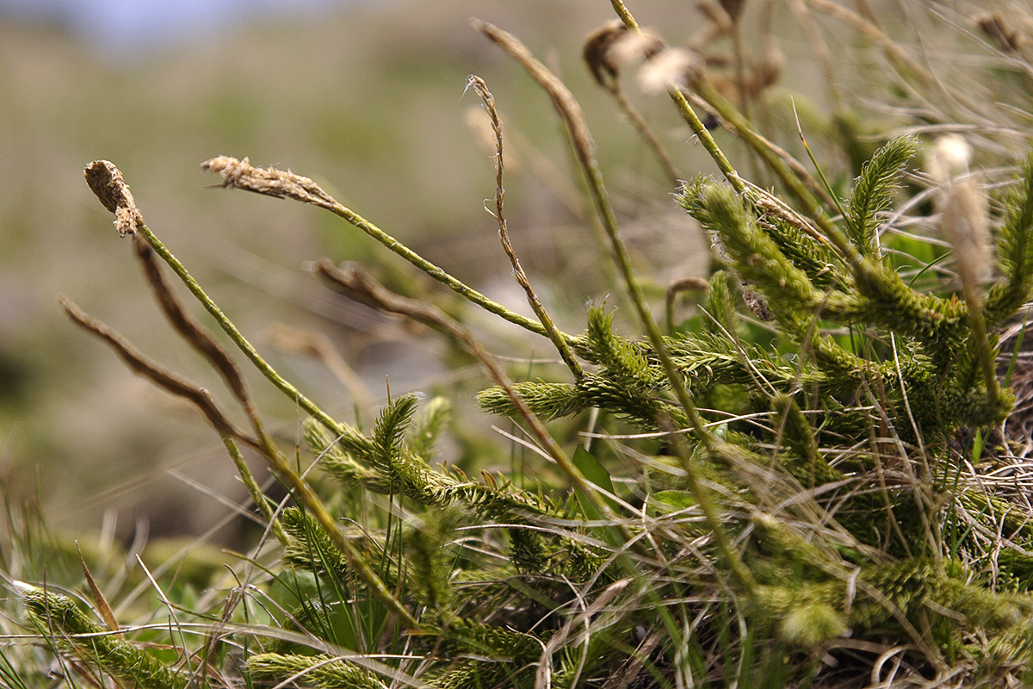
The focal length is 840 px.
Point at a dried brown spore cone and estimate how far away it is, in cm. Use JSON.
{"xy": [268, 181], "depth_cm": 17.2}
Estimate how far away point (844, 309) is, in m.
0.17
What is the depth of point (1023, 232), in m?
0.16
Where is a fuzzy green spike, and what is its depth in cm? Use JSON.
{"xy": [876, 192], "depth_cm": 18.2}
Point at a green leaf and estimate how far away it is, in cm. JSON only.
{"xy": [594, 478], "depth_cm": 21.2}
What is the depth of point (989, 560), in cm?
18.4
